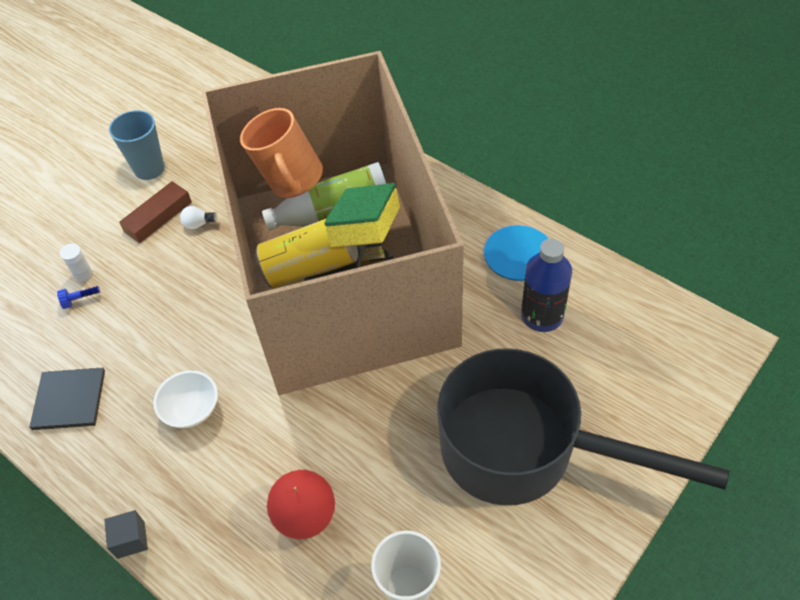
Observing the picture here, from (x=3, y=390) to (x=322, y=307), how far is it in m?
0.494

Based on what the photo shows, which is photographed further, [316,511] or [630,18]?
[630,18]

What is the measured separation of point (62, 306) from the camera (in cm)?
122.1

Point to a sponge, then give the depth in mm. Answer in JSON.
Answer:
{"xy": [362, 215], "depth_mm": 1010}

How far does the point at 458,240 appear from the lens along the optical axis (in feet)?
3.252

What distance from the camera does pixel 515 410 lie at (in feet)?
3.602

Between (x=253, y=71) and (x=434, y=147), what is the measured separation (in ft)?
3.211

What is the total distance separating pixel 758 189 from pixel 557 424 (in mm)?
1501

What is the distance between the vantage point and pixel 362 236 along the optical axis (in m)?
1.013

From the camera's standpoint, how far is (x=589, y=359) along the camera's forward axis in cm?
114.2

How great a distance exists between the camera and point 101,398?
1145mm

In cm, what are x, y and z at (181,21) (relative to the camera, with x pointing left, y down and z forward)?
(74.4, -94.8, 286.1)

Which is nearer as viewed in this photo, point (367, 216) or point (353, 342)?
point (367, 216)

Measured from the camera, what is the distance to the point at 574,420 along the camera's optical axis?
101.9 cm

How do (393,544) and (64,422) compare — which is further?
(64,422)

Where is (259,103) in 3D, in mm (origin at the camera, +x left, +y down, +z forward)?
(203, -284, 1213)

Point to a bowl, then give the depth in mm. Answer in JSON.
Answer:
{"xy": [185, 399], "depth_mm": 1133}

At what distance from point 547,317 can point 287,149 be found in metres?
0.419

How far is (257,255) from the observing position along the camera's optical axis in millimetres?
1091
